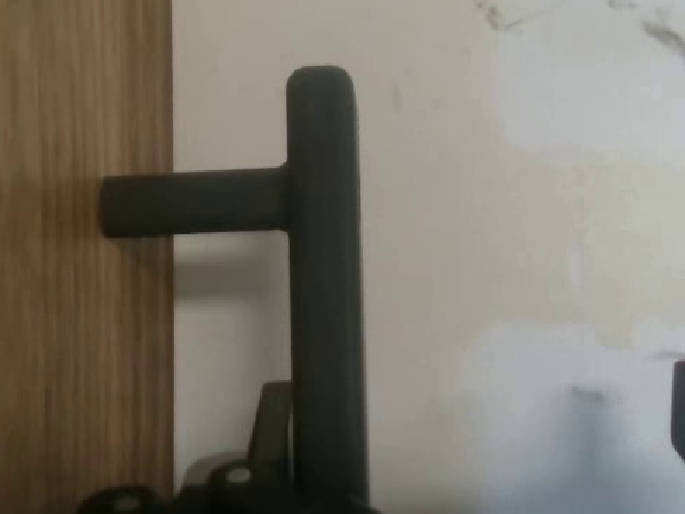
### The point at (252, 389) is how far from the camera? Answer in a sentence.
Along the camera's viewing axis, the point at (252, 389) is 24 cm out.

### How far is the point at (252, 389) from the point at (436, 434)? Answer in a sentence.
The point at (436, 434) lies at a distance from the point at (252, 389) of about 5 cm.

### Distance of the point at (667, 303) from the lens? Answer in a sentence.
The point at (667, 303) appears at a camera distance of 23 cm.

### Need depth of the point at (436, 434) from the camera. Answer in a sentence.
The picture puts the point at (436, 434) at a depth of 23 cm.

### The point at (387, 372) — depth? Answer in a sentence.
Looking through the camera, the point at (387, 372) is about 23 cm away.

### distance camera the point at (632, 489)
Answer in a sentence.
By my estimate, the point at (632, 489) is 23 cm from the camera.

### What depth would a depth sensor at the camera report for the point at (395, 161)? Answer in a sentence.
The camera's distance to the point at (395, 161) comes out to 24 cm.

